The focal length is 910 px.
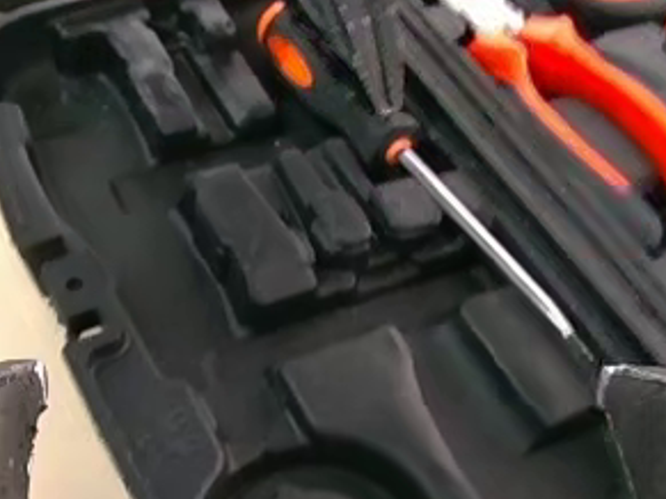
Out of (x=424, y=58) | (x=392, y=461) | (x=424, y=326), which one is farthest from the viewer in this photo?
(x=424, y=58)

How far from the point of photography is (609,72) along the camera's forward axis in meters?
0.317

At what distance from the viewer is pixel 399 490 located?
215mm

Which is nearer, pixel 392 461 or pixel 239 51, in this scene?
pixel 392 461

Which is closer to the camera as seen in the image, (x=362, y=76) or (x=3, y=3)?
(x=362, y=76)

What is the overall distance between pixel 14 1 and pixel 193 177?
0.435ft

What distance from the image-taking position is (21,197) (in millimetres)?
254

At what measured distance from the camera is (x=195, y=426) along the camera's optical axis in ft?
0.710

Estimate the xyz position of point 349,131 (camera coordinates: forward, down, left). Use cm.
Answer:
(29.6, -3.7, -0.5)

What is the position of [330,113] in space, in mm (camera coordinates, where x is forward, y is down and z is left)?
(302, -43, 1)

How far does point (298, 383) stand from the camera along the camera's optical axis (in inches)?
9.01

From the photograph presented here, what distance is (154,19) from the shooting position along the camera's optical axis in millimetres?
326

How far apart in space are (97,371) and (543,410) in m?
0.116

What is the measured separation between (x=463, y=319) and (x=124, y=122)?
0.132 metres

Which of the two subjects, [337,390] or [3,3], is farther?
[3,3]

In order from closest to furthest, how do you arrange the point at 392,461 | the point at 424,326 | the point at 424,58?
the point at 392,461
the point at 424,326
the point at 424,58

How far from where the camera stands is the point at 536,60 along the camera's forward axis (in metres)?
0.328

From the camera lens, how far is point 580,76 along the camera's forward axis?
1.052 ft

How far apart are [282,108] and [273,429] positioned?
5.06 inches

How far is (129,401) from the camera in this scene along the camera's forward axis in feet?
0.715

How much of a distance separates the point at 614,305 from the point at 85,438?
0.484ft

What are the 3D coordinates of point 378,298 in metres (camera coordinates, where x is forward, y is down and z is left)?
(0.269, 0.015, -0.013)

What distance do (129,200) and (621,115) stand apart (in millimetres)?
163
